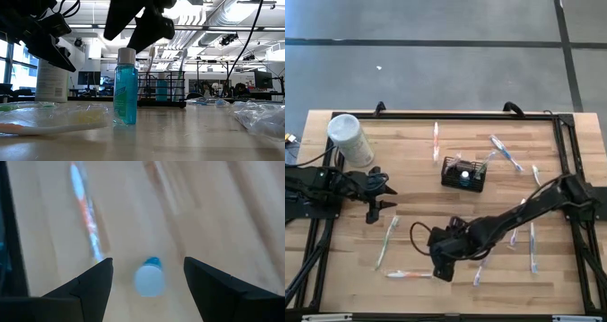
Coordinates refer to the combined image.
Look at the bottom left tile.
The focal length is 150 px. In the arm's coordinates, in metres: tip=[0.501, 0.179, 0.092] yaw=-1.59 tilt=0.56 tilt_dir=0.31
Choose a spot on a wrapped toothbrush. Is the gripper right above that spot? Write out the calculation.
Wrapped toothbrush: pixel (84, 212)
Where the gripper would land: (152, 262)
Error right in the picture: about -0.101 m
Error up in the picture: about 0.067 m
Picture right, in the arm's axes = (cos(yaw), sin(yaw)) = (cos(-1.59), sin(-1.59)) = (-0.019, -1.000)
Picture up, in the arm's axes = (-sin(yaw), cos(yaw)) = (1.000, -0.019)
Move = error right * picture right + error up * picture up = -0.101 * (-0.019, -1.000) + 0.067 * (1.000, -0.019) = (0.069, 0.100) m
Goal = tip + move = (0.501, 0.179) + (0.069, 0.100) = (0.570, 0.279) m
Length of the move = sqrt(0.069^2 + 0.100^2) = 0.121 m
Lined up (within 0.02 m)? 0.121 >= 0.02, so no
